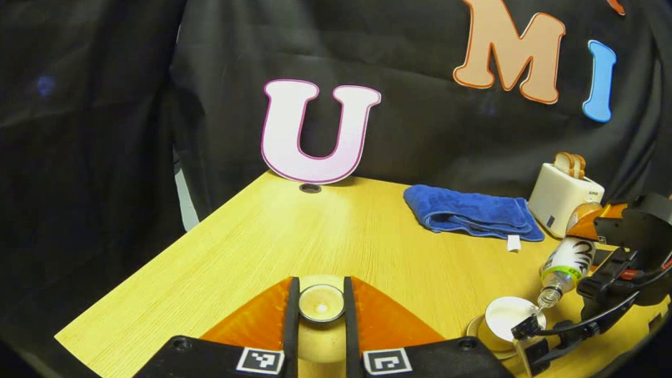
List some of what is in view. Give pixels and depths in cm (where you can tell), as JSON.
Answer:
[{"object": "white toaster", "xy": [563, 188]}, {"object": "small round teacup lid", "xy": [321, 304], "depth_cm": 12.9}, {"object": "tilted bottle", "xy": [565, 261]}, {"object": "wooden table", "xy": [308, 236], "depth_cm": 43.6}, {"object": "white teacup", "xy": [509, 318]}, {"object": "folded blue towel", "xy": [471, 211], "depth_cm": 53.7}]

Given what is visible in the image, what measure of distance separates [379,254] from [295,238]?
138 mm

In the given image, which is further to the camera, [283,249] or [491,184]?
[491,184]

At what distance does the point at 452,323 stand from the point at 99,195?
0.76 metres

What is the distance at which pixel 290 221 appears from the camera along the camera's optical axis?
0.47m

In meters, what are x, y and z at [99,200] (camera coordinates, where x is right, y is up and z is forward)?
(-0.576, -0.050, 0.464)

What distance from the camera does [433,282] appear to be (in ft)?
1.16

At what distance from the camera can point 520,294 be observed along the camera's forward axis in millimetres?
315

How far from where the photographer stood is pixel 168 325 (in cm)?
20.4

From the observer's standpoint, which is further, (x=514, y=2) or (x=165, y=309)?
(x=514, y=2)

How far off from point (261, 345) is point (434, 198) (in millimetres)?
547

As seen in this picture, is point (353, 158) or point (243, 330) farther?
point (353, 158)

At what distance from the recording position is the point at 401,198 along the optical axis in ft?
2.11

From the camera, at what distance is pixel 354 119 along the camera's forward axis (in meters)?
0.65

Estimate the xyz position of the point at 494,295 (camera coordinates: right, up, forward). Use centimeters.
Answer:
(23.7, -18.6, 31.9)

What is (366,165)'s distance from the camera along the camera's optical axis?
0.71 m

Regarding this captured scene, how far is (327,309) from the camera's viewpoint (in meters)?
0.13

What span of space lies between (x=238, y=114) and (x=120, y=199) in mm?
424
